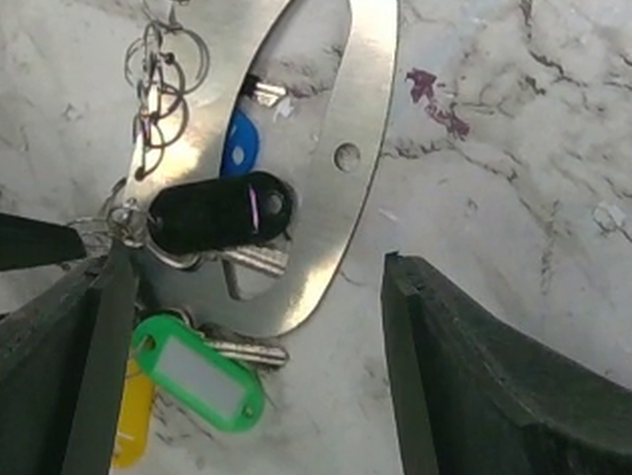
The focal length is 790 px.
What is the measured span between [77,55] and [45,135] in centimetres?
3.4

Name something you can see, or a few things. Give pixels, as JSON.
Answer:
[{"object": "keyring", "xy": [349, 117]}]

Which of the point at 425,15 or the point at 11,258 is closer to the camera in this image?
the point at 425,15

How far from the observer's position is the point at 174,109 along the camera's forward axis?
0.261 meters

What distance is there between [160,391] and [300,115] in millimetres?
106

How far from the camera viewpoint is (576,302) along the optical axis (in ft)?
0.656

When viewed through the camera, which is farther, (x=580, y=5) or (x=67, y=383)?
(x=580, y=5)

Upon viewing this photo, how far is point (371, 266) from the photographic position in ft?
0.750

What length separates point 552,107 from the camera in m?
0.202

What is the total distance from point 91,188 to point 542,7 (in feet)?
0.557

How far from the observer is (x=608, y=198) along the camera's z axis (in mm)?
196

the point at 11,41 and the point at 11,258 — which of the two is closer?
the point at 11,258

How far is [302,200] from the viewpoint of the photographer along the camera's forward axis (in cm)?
23.9

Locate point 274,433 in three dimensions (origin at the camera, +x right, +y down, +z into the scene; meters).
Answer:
(-0.013, 0.059, 0.246)

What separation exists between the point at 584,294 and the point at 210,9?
0.146 meters

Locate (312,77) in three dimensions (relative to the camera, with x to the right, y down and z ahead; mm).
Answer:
(-1, -49, 238)

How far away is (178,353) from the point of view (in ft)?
0.828

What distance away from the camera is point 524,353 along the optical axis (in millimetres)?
96
